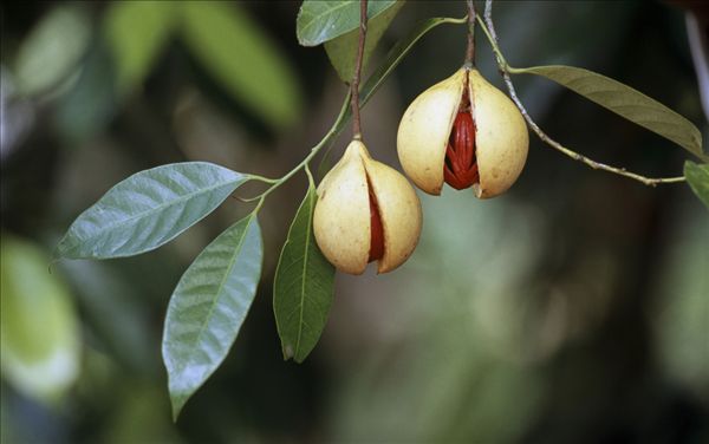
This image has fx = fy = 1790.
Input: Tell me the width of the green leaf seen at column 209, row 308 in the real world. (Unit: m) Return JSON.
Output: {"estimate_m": 0.037}
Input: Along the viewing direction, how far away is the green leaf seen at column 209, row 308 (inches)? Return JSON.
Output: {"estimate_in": 35.1}
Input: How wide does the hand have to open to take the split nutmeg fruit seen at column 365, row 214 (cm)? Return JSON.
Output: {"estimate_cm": 5.4}
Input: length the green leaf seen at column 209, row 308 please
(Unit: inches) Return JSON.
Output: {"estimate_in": 4.3}
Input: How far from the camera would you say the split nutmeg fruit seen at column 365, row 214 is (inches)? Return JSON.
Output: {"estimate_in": 34.8}
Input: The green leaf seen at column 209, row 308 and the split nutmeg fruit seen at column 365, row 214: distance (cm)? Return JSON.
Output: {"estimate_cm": 9.1}
